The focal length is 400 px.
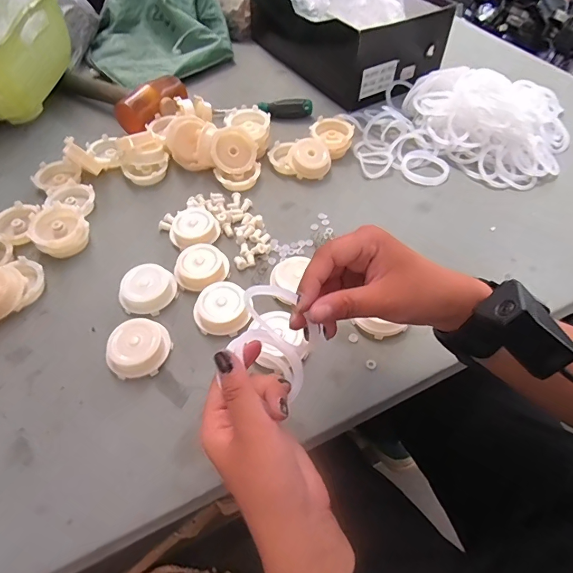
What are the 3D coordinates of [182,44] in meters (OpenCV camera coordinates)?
(-0.186, -0.434, 0.707)

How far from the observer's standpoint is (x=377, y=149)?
56.4cm

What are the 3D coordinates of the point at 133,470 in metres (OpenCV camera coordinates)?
(-0.125, 0.151, 0.325)

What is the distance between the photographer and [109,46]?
2.382 feet

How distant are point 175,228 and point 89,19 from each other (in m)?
0.534

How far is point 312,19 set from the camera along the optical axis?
1.843ft

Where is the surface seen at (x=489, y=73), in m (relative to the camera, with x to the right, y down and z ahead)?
(0.270, -0.283, 0.522)

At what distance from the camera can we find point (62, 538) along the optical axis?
0.292 m

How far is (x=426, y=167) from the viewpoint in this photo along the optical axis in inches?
21.34

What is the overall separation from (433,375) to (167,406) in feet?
0.786

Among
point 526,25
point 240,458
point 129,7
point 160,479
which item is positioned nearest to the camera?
point 240,458

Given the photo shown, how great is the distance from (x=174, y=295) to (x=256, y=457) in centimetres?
22.9

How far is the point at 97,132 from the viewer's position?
1.930 ft

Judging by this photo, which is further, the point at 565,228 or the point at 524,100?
the point at 524,100

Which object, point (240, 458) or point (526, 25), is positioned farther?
point (526, 25)

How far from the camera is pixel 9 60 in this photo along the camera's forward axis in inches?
21.00

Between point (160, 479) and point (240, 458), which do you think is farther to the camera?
point (160, 479)

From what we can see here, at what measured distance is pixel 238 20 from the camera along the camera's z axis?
0.754 m

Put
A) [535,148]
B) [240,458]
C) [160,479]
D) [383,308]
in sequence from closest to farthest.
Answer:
[240,458]
[383,308]
[160,479]
[535,148]

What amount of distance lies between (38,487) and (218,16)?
2.589ft

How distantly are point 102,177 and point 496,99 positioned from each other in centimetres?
53.0

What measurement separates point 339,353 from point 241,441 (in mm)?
159

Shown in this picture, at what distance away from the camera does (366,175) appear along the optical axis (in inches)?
21.04
